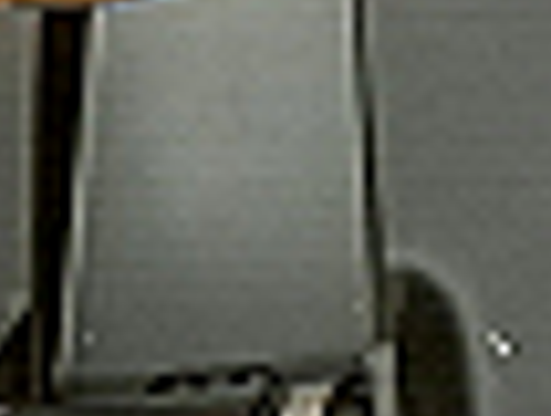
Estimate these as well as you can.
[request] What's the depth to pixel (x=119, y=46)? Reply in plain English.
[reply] I'd estimate 0.569 metres.
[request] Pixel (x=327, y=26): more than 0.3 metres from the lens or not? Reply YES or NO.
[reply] YES.
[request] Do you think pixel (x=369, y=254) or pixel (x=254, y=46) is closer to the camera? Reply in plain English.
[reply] I'd say pixel (x=369, y=254).
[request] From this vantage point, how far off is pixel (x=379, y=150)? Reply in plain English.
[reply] Approximately 0.454 metres.
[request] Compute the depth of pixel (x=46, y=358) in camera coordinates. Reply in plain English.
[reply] 0.503 metres.
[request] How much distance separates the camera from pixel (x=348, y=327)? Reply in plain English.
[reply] Around 0.458 metres.
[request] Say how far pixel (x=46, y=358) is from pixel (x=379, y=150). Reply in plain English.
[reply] I'd say 0.209 metres.
